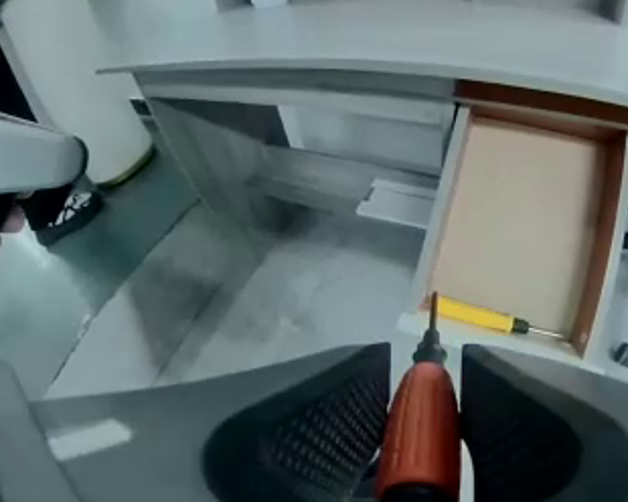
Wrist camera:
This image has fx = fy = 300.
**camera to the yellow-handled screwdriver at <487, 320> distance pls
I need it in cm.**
roughly 30.3 centimetres

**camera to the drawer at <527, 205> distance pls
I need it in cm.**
roughly 28.9 centimetres

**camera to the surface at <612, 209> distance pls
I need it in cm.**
roughly 20.9 centimetres

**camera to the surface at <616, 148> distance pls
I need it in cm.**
roughly 20.6 centimetres

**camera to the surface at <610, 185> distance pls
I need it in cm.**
roughly 21.7 centimetres

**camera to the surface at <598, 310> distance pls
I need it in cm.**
roughly 21.5 centimetres

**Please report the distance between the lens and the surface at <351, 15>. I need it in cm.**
roughly 39.1 centimetres

